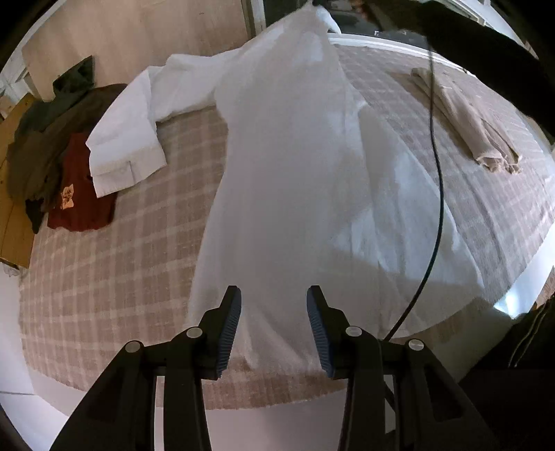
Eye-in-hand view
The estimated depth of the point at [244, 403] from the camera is 13.7 centimeters.
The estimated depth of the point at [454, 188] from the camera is 19.7 centimeters.
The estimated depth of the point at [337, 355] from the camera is 6.7 centimeters.
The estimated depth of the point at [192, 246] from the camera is 19.1 centimeters.
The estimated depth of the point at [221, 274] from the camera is 18.0 centimeters.
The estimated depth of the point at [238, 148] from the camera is 23.2 centimeters.
